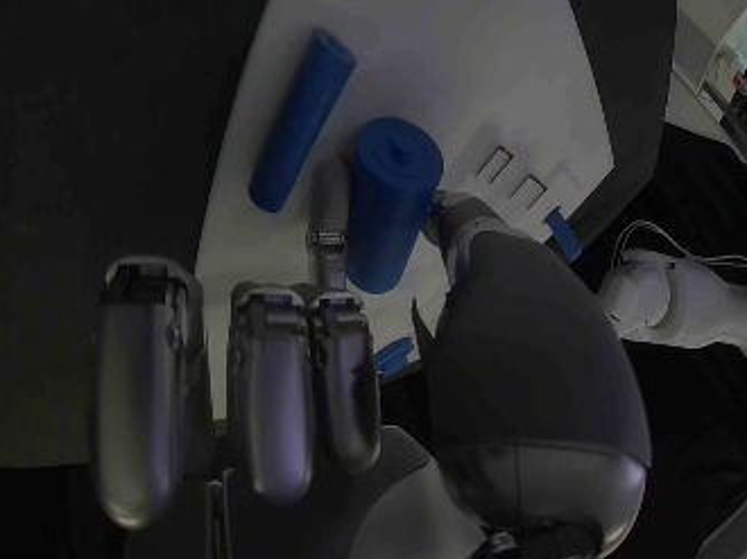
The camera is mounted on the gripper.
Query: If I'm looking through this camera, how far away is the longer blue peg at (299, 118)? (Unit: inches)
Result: 3.2
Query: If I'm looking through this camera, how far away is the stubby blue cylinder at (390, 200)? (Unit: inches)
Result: 4.1
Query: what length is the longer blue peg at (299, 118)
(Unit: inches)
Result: 1.9
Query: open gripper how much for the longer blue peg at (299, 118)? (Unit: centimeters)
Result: 1.2
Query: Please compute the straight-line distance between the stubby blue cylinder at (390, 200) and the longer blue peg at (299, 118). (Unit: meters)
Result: 0.038
